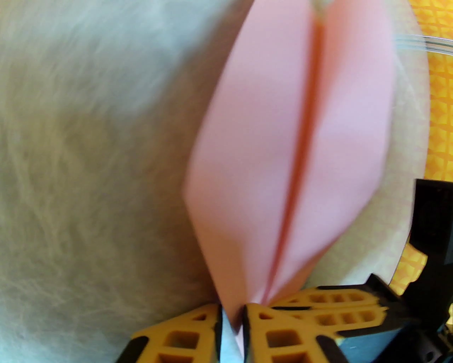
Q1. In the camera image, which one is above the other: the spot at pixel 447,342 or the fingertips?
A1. the fingertips

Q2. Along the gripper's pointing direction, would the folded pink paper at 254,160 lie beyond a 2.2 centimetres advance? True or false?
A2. false

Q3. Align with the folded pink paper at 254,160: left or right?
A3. right

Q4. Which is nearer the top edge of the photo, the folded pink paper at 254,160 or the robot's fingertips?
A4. the folded pink paper at 254,160

